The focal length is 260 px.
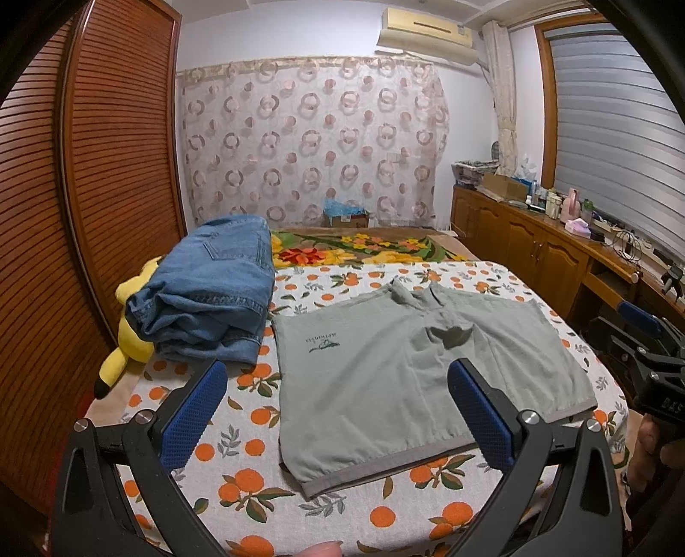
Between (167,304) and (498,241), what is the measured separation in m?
1.903

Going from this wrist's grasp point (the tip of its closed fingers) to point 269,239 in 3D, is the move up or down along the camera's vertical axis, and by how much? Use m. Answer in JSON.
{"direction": "up", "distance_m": 0.113}

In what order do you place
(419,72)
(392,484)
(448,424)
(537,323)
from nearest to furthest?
(392,484), (448,424), (537,323), (419,72)

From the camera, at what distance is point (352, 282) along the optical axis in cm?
47.4

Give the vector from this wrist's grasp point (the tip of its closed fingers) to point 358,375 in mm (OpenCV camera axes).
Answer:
(25, 63, 165)

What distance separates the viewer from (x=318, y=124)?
1736mm

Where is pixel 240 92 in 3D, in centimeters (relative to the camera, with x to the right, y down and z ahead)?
(-73.3, -151.7, 151.9)

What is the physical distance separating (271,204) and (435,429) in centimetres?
204.8

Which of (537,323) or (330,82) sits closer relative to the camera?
(537,323)

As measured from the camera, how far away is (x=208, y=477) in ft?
0.579

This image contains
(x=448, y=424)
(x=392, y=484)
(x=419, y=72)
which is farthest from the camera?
(x=419, y=72)

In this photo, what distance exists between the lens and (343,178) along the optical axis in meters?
1.969

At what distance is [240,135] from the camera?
1.697 metres

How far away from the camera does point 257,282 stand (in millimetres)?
321

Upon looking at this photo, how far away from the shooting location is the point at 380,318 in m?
0.388

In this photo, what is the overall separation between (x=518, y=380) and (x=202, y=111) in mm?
2365

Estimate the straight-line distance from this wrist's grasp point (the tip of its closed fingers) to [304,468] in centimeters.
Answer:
14.0

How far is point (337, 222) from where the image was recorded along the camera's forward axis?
6.269 feet

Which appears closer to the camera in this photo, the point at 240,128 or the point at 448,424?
the point at 448,424

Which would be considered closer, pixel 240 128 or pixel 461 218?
pixel 240 128

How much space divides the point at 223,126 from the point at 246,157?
33.8cm

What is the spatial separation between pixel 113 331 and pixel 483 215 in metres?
2.232

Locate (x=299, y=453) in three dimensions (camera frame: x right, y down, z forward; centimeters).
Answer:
(-3.4, 14.9, 20.8)

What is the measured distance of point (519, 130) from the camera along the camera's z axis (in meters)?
1.451

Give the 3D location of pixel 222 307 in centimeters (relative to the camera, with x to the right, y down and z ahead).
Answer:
(-12.4, 1.8, 27.1)

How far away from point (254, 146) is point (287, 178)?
37.8cm

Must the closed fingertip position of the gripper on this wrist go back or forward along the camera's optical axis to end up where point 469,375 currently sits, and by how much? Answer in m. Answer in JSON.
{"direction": "back", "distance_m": 0.042}
